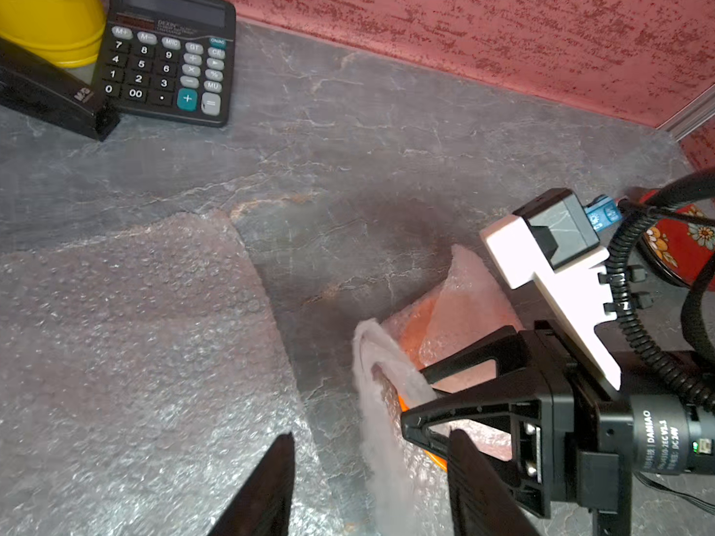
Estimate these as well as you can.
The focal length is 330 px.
Q1. Does reaching the orange plate at x=413, y=325 mean moving the hand left or right?
A1. right

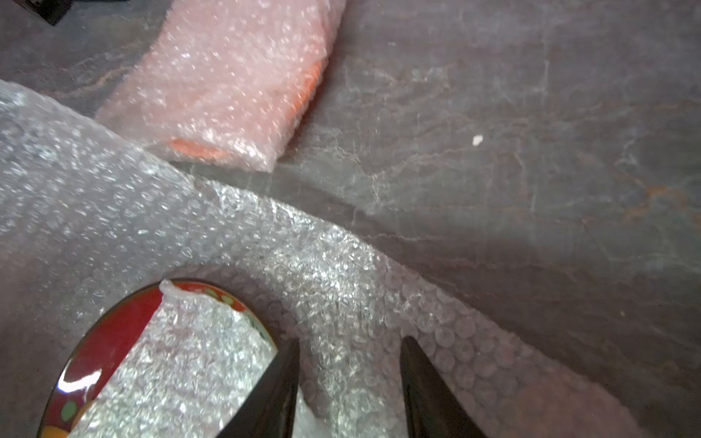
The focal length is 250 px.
Q2. Does reaching the orange plate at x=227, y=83 mean moving the hand left or right?
A2. left

